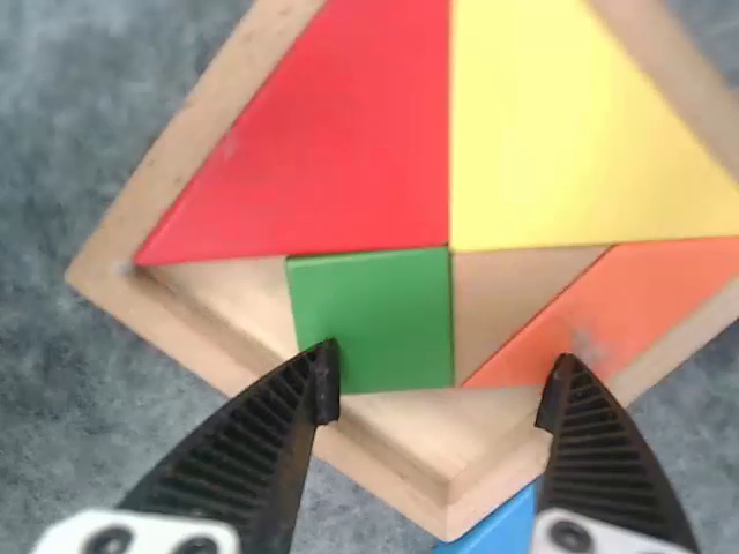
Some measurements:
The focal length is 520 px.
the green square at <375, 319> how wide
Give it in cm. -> Approx. 3.8 cm
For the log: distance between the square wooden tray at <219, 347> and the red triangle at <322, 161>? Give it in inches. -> Approx. 2.1 in
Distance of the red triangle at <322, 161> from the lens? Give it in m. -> Approx. 0.112 m
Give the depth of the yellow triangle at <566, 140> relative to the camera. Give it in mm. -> Approx. 110 mm
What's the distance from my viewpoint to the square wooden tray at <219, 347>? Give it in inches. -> Approx. 5.0 in
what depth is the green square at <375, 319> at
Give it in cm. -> Approx. 12.8 cm
